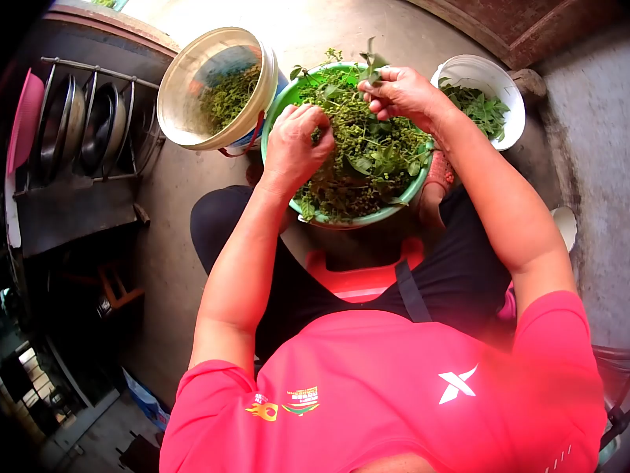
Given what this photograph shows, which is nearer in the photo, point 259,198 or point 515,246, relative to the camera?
point 515,246

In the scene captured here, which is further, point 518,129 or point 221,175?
point 221,175

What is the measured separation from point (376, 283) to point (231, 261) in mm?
337

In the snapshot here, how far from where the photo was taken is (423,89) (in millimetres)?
228

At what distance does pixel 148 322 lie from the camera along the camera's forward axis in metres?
1.06

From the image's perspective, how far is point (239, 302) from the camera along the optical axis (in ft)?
0.97

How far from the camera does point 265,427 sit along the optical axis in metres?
0.15

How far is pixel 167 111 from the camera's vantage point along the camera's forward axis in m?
0.47

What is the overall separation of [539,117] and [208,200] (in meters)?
1.07

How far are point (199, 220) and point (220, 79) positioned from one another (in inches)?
18.82

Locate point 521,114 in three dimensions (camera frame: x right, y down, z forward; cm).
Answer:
(49.2, -30.5, 36.7)

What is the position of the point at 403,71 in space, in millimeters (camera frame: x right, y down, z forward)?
(110, -217, 246)

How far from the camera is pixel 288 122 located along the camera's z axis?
0.28 metres

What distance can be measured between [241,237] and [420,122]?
0.27 metres

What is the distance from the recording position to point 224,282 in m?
0.30

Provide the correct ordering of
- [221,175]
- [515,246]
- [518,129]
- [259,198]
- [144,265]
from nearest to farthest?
[515,246]
[259,198]
[518,129]
[221,175]
[144,265]

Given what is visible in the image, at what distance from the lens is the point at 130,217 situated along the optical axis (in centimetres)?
94.1

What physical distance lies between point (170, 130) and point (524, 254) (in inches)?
27.67

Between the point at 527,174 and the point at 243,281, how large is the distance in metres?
0.95

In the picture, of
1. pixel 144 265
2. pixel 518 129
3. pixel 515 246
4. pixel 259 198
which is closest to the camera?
pixel 515 246

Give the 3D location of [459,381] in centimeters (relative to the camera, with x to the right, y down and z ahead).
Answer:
(12.8, 13.3, 16.1)

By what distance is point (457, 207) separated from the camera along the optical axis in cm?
36.1
